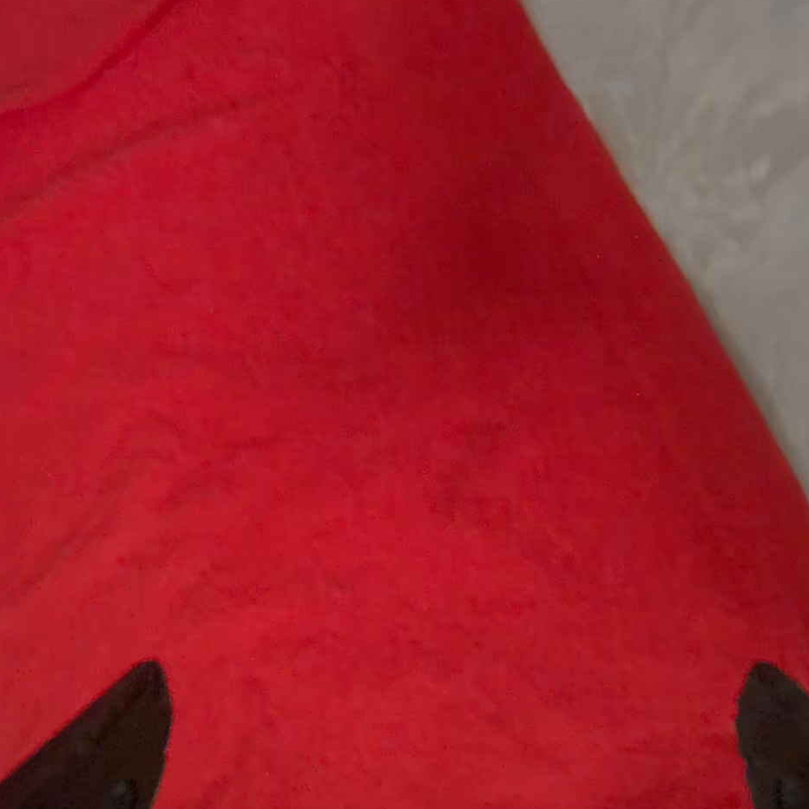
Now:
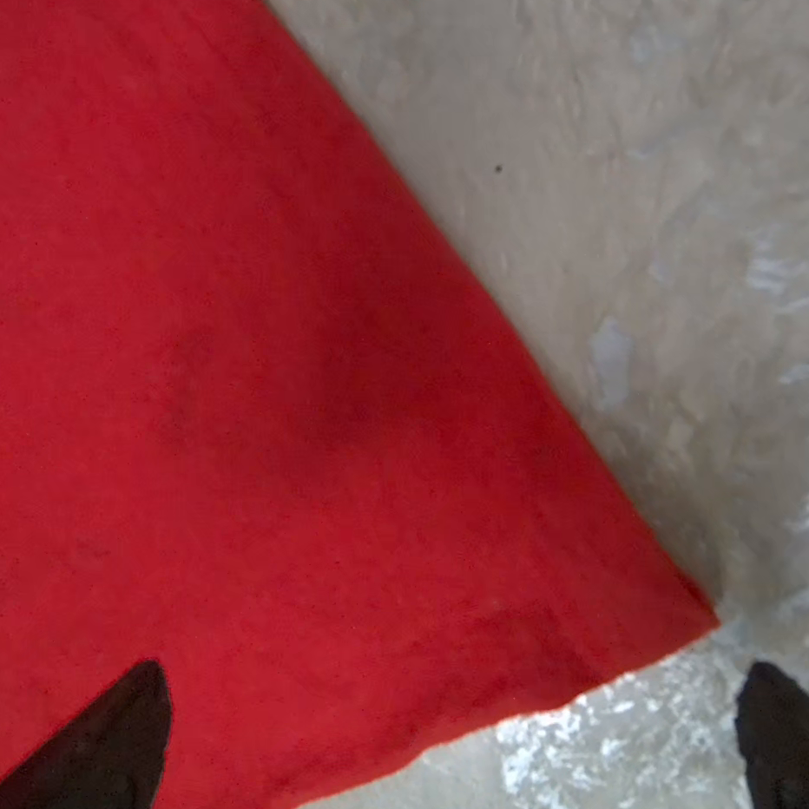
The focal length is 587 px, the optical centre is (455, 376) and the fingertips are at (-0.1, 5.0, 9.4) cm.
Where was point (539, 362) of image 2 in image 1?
out of view
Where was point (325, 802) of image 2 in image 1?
out of view
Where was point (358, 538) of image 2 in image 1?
[605, 637]
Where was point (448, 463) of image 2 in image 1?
[713, 596]
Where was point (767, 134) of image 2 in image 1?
out of view
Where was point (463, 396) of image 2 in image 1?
[742, 543]
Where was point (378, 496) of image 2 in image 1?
[634, 605]
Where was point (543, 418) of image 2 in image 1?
out of view
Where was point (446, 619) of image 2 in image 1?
[682, 728]
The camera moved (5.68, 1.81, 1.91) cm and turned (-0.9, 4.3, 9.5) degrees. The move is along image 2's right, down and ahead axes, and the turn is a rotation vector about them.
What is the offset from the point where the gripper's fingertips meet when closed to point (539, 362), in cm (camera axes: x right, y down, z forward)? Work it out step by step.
Match in image 1: out of view, so can't triangulate
Estimated depth ~ 11.4 cm
Right of the camera = (x - centre x) * depth / focal length = (539 - 455) * 11.4 / 587 = 1.6 cm
Down from the camera = (y - centre y) * depth / focal length = (362 - 376) * 11.4 / 587 = -0.3 cm
From the fingertips = (right, down, depth) - fingertips = (1.6, -0.3, 11.4) - (-0.1, 5.0, 9.4) = (1.7, -5.3, 2.0) cm
Would the fingertips close on that exact spot? no
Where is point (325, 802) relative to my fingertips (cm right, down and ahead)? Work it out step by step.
Match in image 1: out of view, so can't triangulate
Estimated depth ~ 14.7 cm
Right of the camera ~ -3.3 cm
Down from the camera ~ 10.0 cm
From the fingertips = (right, down, depth) - fingertips = (-3.3, 10.0, 14.7) - (-0.1, 5.0, 9.4) = (-3.2, 5.0, 5.3) cm
Would the fingertips close on that exact spot? no
